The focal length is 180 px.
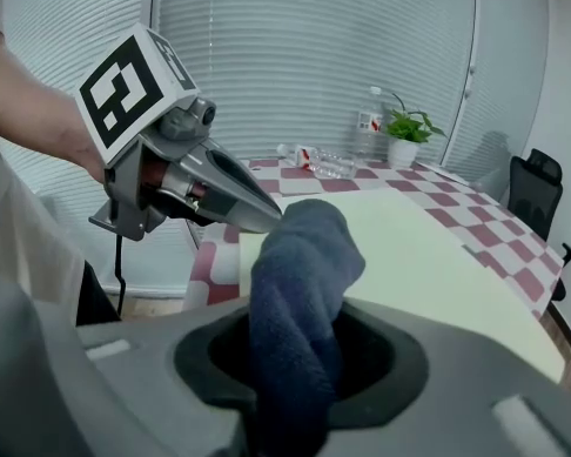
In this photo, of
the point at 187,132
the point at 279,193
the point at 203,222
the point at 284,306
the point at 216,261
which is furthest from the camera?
the point at 279,193

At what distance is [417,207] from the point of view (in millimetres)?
213

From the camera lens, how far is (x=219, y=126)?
459mm

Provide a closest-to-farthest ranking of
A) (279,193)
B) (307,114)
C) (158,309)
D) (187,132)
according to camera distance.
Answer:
1. (187,132)
2. (279,193)
3. (307,114)
4. (158,309)

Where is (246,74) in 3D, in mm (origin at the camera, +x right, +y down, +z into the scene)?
(-118, -409, 374)

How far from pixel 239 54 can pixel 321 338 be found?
1.913 feet

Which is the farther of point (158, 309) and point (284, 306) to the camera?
point (158, 309)

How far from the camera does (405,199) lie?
0.230m

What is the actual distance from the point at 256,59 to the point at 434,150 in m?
0.772

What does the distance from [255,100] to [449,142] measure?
0.810m

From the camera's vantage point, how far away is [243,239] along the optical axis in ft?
0.545

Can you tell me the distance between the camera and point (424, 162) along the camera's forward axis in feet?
1.803

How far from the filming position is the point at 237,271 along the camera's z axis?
21.1 centimetres

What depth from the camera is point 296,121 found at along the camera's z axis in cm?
47.5

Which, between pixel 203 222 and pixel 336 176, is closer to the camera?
pixel 203 222

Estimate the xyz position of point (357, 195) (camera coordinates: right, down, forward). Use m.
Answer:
(0.101, -0.045, 0.233)

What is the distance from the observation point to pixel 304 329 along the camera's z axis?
0.239 ft

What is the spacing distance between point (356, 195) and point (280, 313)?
0.680ft

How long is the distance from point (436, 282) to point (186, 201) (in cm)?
21.7

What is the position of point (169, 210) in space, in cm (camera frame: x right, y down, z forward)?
(-10.7, -1.4, 15.1)

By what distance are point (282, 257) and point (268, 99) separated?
510mm

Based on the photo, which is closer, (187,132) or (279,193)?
(187,132)

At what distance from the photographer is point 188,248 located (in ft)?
2.436
